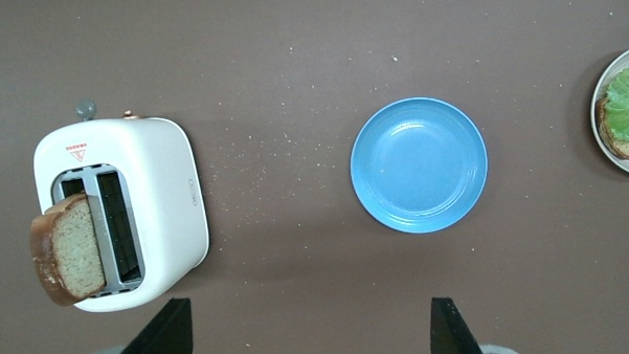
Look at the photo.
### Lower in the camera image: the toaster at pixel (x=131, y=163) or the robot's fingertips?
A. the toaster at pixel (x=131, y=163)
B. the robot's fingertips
B.

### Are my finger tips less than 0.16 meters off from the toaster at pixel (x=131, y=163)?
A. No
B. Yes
A.

